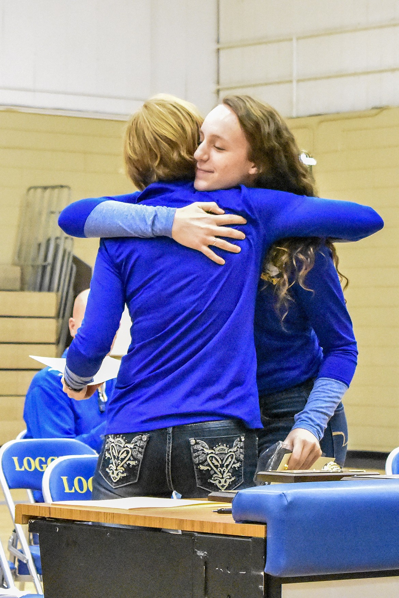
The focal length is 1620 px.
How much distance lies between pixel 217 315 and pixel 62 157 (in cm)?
1437

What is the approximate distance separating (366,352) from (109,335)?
1438 cm

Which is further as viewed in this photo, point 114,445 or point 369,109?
point 369,109

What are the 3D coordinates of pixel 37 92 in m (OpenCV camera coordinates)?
(-1.65, -2.09, 16.48)

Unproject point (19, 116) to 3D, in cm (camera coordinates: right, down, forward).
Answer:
(-183, -186, 1658)

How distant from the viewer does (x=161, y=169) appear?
10.0 feet

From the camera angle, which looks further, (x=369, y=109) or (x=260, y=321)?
(x=369, y=109)

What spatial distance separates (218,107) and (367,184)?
14.2m

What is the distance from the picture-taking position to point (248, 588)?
198cm

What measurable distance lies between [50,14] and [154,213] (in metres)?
14.1

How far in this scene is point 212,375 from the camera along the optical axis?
279 cm

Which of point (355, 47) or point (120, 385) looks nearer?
point (120, 385)

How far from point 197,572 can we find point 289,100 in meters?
15.9

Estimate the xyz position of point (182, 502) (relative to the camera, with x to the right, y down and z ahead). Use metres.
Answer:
(-0.03, 0.32, 2.53)

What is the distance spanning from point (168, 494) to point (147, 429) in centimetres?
14

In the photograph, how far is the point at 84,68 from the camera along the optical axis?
55.3ft

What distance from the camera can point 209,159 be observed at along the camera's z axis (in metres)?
2.99

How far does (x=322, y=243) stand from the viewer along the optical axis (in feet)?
9.73

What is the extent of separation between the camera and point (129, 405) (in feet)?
9.37

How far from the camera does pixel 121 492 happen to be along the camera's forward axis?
9.31 ft

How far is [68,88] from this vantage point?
1673 centimetres
